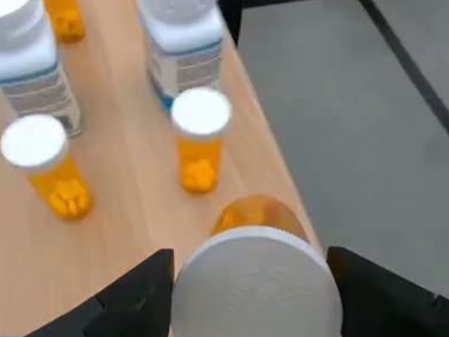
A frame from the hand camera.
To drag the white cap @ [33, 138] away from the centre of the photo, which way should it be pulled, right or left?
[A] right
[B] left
B

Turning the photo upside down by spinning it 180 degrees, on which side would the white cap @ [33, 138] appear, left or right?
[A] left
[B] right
B

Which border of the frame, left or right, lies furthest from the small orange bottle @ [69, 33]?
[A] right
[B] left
A

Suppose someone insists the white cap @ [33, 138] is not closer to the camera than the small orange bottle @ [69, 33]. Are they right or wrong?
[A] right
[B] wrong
B

